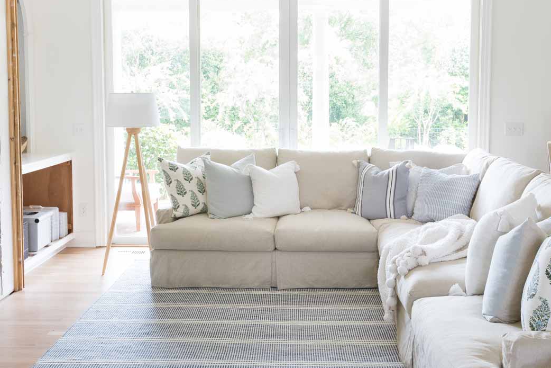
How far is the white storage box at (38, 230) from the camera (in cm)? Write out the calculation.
Edges: (36, 206), (36, 253)
Physical size ~ 34.4 cm
Apparent size = 253 - 206 = 47 px
Focal length ~ 700 px
Depth = focal length * physical size / apparent size = 700 * 34.4 / 47 = 512.3 cm
